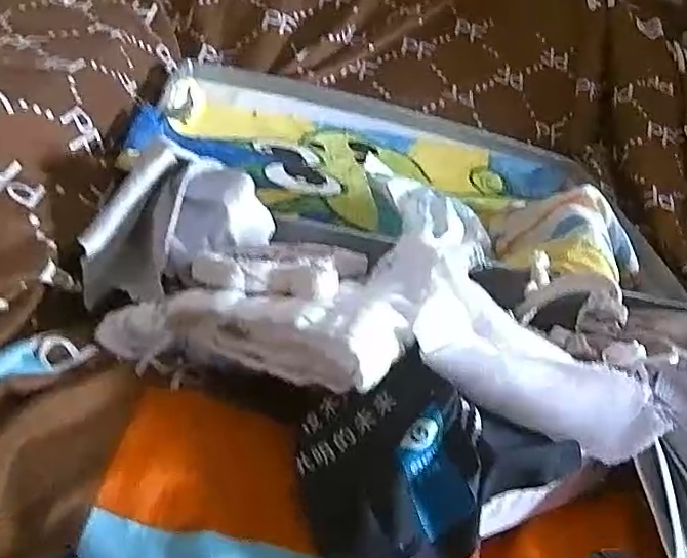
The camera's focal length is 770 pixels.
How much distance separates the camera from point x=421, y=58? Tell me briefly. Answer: The photo places point x=421, y=58 at a depth of 29.0 in.
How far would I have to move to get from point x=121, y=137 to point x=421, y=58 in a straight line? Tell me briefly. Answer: The straight-line distance between point x=121, y=137 and point x=421, y=58 is 14.8 in.
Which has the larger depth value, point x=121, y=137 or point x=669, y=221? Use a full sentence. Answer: Of the pair point x=121, y=137 and point x=669, y=221, the one farther out is point x=669, y=221.
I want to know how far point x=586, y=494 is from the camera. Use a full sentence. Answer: Relative to the camera, point x=586, y=494 sits at a depth of 12.9 in.
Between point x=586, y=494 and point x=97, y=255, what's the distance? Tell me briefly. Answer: The straight-line distance between point x=586, y=494 and point x=97, y=255 is 9.5 in.
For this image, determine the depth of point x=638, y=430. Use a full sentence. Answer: In this image, the depth of point x=638, y=430 is roughly 10.6 in.
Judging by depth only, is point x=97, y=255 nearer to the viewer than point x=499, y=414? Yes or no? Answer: No
